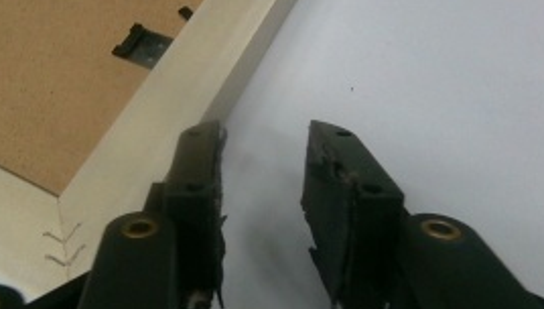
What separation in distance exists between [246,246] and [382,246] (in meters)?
0.055

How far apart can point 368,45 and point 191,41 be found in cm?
6.6

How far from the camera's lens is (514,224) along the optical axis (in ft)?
0.428

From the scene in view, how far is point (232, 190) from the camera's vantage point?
0.133 metres

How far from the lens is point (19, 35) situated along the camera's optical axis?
0.148 metres

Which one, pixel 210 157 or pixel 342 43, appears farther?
pixel 342 43

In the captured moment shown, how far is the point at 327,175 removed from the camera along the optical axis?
8.9 centimetres

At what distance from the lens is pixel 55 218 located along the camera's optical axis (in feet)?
0.305

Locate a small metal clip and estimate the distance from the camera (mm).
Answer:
(141, 45), 143 mm

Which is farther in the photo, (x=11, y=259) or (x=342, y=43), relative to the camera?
(x=342, y=43)

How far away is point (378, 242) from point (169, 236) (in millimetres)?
35

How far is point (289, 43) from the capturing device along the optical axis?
0.161 meters

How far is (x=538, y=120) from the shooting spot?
14.8 cm

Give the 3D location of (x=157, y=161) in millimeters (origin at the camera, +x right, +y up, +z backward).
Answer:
(-27, -2, -100)

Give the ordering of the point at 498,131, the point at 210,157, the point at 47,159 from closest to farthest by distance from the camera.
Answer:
the point at 210,157
the point at 47,159
the point at 498,131

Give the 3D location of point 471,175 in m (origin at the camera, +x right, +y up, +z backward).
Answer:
(0.058, -0.006, -0.137)

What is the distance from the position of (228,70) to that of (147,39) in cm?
4.1

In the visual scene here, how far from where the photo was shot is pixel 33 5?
155 millimetres
